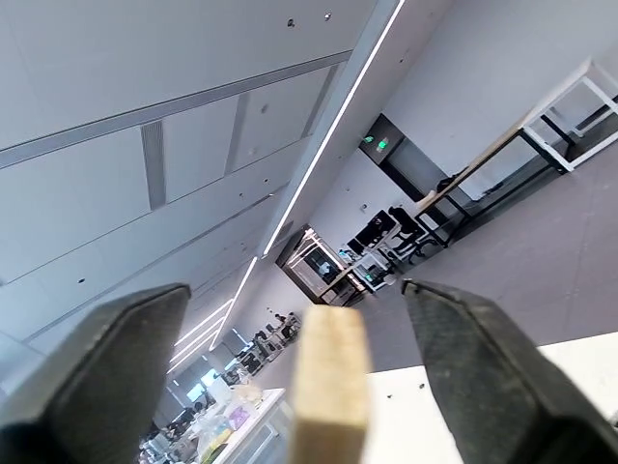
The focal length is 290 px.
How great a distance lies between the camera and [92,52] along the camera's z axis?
1.310 meters

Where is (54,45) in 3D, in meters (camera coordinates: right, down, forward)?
(-1.041, -0.863, 1.185)

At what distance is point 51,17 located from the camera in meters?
1.101

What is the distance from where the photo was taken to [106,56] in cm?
136.5

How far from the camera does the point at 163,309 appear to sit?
8.1 cm

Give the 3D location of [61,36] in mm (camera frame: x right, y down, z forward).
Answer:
(-1004, -896, 1175)

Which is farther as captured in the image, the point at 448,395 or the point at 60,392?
the point at 448,395

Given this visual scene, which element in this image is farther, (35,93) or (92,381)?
(35,93)

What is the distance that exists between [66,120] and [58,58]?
0.300m

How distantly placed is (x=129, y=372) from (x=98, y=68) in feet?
6.082

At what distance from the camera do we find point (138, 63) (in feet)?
4.885

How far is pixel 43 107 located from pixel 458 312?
6.232 feet

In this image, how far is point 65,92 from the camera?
4.431 feet

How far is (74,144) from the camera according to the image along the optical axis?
1.564 metres

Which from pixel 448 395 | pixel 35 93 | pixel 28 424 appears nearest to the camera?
pixel 28 424

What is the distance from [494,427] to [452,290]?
1.30 inches

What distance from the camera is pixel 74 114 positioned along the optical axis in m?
1.451

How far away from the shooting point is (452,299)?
0.241 ft

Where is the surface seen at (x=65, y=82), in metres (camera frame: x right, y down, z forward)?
(-1.099, -0.784, 1.323)

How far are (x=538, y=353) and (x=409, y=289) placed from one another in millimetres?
45

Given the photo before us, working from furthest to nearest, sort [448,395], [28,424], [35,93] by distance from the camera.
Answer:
[35,93] → [448,395] → [28,424]

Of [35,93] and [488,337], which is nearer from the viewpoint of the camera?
[488,337]
